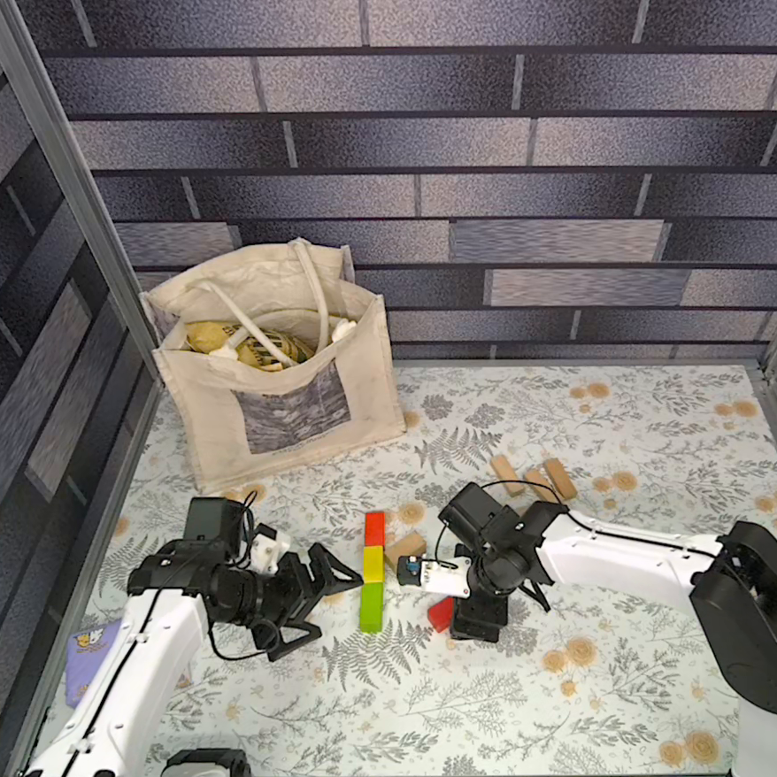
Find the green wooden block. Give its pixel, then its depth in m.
(372, 597), 0.922 m
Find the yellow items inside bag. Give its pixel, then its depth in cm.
(201, 337), 92.4 cm
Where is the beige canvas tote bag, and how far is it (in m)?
(269, 356), 0.915 m
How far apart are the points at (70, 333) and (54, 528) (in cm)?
29.4
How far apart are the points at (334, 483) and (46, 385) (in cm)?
44.3
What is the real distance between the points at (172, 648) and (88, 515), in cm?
61.8
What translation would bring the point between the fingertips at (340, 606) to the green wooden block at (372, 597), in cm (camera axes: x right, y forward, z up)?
2.9, 11.4, -2.0
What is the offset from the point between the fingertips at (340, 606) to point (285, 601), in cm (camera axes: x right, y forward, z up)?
-4.9, -8.6, 3.1
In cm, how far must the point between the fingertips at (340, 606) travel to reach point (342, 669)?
12.3
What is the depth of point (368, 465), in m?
1.090
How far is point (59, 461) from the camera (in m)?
0.948
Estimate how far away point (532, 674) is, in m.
0.867
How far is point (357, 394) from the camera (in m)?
1.002
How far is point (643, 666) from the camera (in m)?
0.874
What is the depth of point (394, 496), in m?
1.052
